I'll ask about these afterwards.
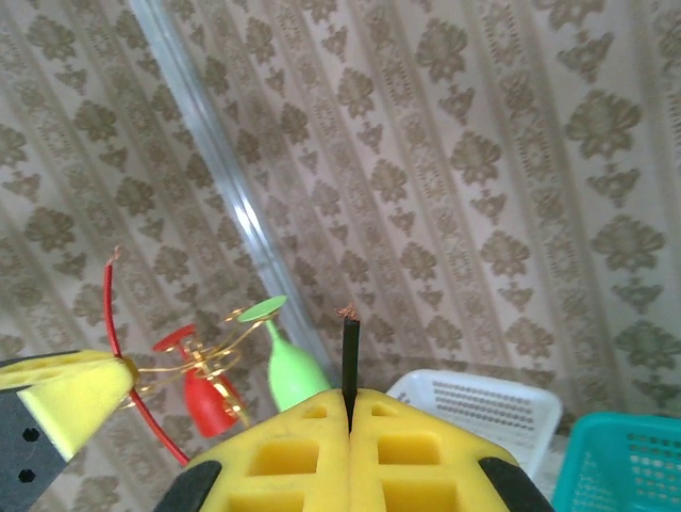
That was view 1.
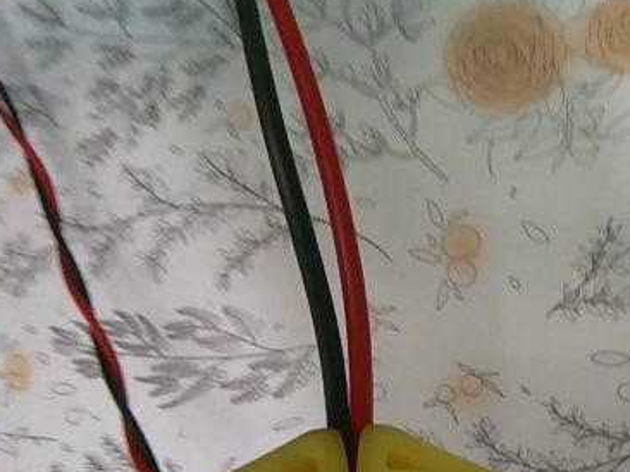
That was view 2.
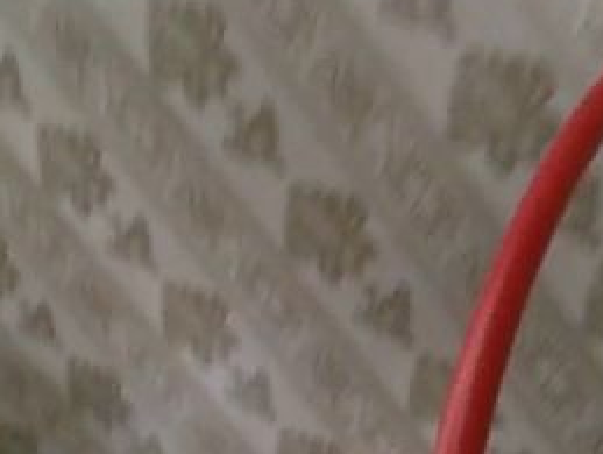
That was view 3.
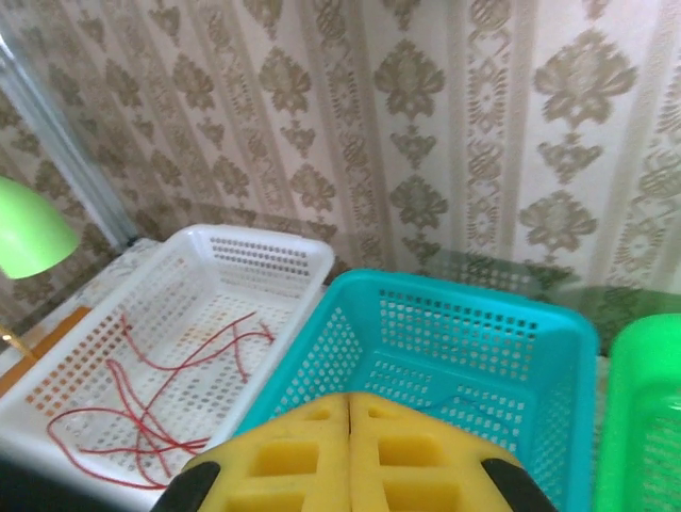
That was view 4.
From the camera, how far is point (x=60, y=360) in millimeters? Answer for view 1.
About 199mm.
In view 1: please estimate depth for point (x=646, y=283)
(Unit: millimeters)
About 461mm.
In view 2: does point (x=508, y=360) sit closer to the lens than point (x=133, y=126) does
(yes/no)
Yes.
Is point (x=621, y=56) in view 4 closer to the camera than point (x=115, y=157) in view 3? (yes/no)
Yes.
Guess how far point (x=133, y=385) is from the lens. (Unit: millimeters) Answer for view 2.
About 252mm.
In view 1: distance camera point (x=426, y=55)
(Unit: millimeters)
About 498mm.
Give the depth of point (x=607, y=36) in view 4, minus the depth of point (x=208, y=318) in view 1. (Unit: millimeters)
-518mm.
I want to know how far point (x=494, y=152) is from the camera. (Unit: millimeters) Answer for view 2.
About 222mm.
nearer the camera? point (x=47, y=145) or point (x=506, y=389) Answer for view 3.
Point (x=506, y=389).
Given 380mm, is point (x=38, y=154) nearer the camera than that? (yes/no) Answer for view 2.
Yes.
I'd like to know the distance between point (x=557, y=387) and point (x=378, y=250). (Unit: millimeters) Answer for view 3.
About 137mm.
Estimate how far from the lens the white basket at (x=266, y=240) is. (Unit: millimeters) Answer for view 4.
About 560mm.
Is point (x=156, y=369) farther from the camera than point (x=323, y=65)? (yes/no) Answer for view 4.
Yes.
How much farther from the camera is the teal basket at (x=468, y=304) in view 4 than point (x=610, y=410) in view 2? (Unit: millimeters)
219mm.
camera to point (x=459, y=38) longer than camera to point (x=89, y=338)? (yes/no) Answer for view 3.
No.
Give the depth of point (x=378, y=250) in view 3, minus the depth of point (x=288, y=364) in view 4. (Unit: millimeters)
159mm.
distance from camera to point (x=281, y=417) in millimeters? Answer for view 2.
About 235mm.
